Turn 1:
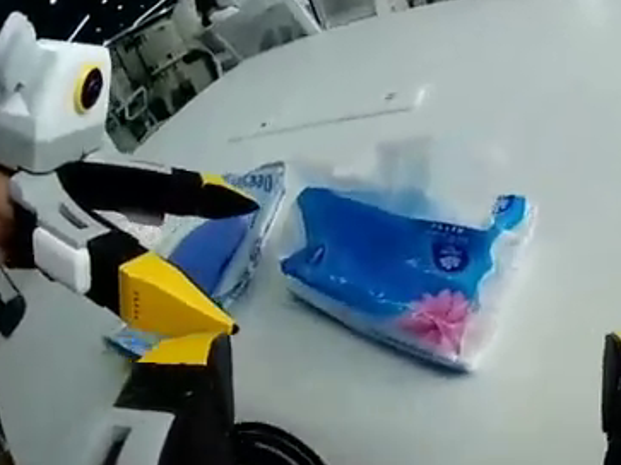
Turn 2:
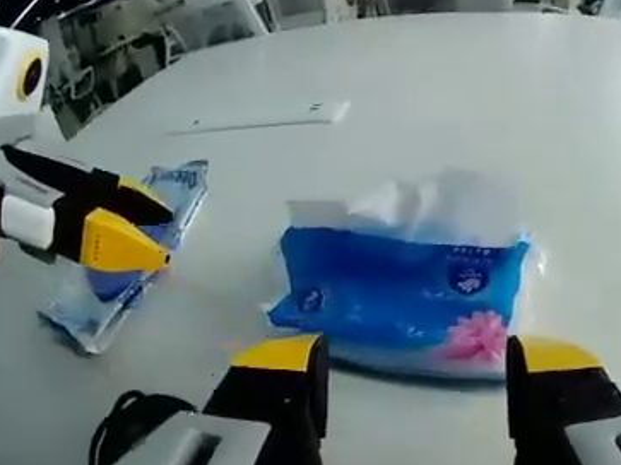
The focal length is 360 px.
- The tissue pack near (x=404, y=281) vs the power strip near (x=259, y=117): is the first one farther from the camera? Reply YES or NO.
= NO
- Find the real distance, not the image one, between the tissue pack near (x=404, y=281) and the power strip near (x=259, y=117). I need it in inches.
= 15.0
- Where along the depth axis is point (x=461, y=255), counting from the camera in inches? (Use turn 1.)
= 6.6
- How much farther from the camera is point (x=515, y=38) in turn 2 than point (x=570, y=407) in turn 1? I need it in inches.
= 16.9
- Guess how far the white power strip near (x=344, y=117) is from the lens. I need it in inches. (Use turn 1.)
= 17.4
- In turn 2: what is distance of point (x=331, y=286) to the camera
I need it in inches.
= 8.0
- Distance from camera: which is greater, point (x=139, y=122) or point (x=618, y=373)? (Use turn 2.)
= point (x=139, y=122)
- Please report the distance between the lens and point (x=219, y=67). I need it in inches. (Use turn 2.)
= 31.5
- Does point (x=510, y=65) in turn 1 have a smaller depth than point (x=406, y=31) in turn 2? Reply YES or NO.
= YES
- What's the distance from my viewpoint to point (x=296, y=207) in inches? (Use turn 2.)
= 8.1
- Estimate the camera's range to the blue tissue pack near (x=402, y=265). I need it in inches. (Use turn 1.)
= 7.4
